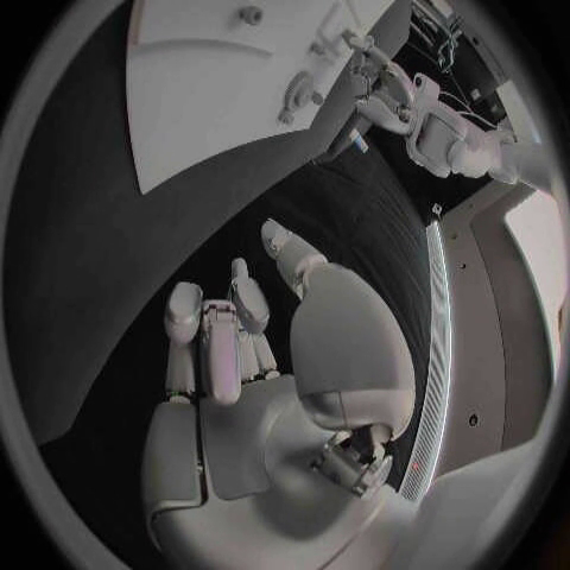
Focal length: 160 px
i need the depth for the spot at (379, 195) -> 55.0 inches.
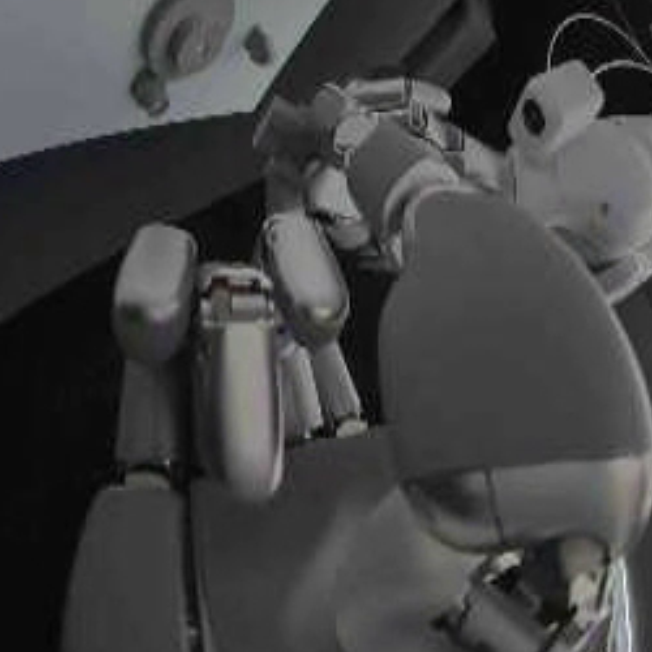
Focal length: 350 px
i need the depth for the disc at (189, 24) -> 6.0 inches.
